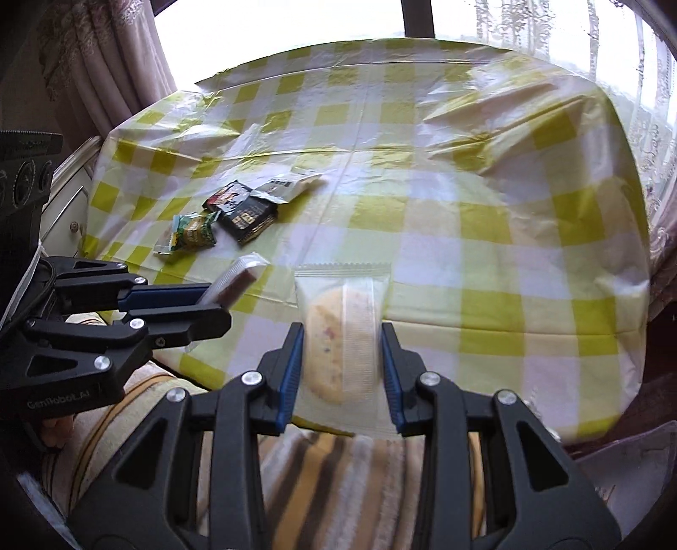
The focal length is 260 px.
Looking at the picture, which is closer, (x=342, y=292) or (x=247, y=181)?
(x=342, y=292)

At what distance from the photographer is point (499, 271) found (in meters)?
0.199

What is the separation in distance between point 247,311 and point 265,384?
15.1 cm

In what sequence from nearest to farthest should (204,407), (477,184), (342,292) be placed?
(204,407), (342,292), (477,184)

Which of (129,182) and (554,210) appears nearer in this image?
(554,210)

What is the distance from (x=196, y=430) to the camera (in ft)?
0.202

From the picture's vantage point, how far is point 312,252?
0.809 feet

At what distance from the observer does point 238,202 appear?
0.991 ft

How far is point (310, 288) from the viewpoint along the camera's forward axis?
0.131 metres

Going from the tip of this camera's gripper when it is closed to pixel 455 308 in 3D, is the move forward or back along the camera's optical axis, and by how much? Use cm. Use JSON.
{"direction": "forward", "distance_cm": 5.8}

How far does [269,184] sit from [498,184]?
0.276 metres

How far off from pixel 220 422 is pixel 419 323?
15.8cm

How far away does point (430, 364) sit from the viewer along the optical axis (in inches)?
6.49

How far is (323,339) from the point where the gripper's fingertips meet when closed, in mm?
21

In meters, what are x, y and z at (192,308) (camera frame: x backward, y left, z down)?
(-0.106, 0.071, 0.021)

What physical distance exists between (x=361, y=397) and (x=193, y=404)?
0.209 feet

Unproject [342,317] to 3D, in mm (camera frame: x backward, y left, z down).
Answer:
(-116, 0, 24)

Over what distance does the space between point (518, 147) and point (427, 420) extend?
29.9 centimetres

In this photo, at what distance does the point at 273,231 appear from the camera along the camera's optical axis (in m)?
0.276

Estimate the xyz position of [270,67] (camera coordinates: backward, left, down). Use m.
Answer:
(-0.462, 0.168, -0.456)

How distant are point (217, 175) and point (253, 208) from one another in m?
0.180

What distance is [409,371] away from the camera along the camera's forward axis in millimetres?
84

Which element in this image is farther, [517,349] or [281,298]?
[281,298]

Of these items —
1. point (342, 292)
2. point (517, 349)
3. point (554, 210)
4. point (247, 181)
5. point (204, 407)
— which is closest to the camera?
point (204, 407)

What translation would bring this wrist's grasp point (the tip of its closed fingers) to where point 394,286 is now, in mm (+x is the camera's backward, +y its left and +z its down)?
(-80, -41, -17)

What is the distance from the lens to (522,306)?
17.4cm

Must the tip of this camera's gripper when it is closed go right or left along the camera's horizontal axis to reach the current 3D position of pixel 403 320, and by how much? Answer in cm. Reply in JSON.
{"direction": "right", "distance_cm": 4.4}
